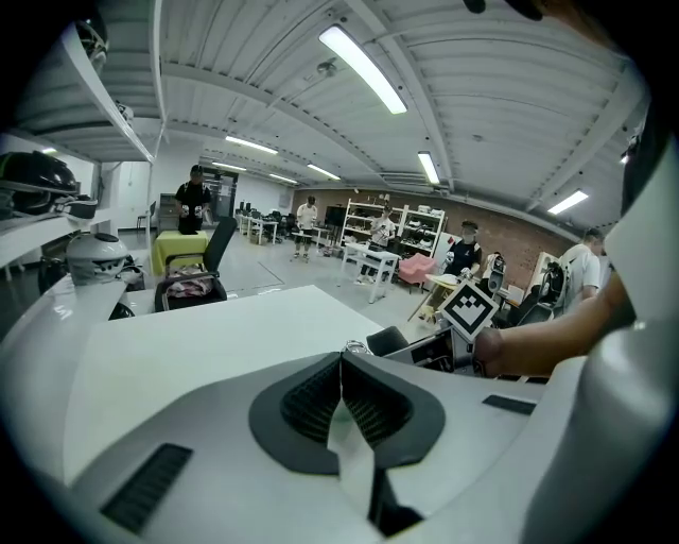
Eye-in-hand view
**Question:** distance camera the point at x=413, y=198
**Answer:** Roughly 4.00 m.

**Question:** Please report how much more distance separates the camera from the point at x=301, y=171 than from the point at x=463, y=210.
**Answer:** My estimate is 1.58 m.

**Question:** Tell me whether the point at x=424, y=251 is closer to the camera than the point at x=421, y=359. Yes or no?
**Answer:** no

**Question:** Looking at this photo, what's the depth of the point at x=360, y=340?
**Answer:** Somewhere near 0.45 m.

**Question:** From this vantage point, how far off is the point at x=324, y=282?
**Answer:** Estimated at 2.92 m.

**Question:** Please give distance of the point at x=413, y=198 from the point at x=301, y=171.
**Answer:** Best guess: 3.71 m.

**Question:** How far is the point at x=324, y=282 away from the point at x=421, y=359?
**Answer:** I'd say 2.75 m.

